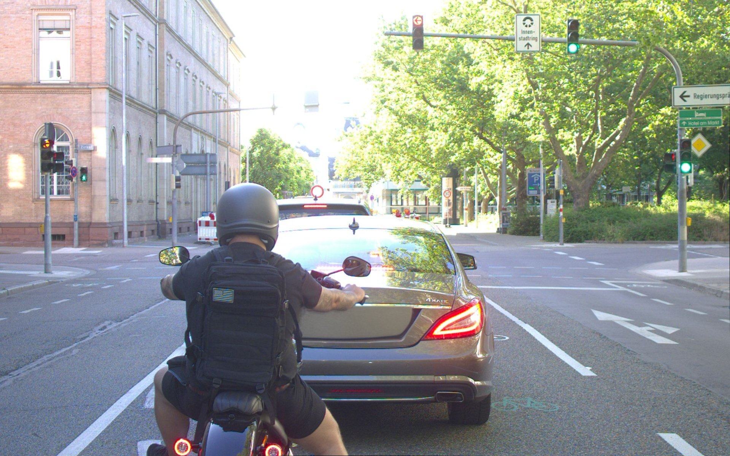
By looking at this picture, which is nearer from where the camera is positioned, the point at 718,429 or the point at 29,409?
the point at 718,429

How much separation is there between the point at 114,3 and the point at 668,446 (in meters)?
42.4

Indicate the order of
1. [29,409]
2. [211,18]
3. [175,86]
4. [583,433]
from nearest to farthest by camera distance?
[583,433]
[29,409]
[175,86]
[211,18]

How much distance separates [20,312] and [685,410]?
12.1 m

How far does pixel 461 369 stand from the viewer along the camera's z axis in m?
7.92

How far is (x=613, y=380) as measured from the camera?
1157 cm

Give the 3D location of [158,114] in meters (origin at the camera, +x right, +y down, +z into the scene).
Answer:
(-9.05, -4.80, 57.72)

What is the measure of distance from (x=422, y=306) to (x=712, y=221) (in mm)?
46076

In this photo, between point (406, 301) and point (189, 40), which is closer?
point (406, 301)

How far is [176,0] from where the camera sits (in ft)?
199

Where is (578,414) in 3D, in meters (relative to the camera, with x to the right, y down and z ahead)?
(1.58, 1.40, 9.56)

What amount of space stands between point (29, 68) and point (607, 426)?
42.3 meters

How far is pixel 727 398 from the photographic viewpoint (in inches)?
418

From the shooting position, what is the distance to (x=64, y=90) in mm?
48334

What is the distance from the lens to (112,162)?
48259 mm

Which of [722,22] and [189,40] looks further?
[189,40]

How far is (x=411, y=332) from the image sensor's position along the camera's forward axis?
796 centimetres

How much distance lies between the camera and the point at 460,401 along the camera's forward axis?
8105mm

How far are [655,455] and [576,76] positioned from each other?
5187 cm

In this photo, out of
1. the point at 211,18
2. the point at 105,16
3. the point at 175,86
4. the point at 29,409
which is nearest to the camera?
the point at 29,409

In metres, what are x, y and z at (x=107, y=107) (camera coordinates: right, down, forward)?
(-9.46, -4.26, 48.28)

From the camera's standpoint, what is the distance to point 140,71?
2119 inches

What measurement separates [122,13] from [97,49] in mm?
1961
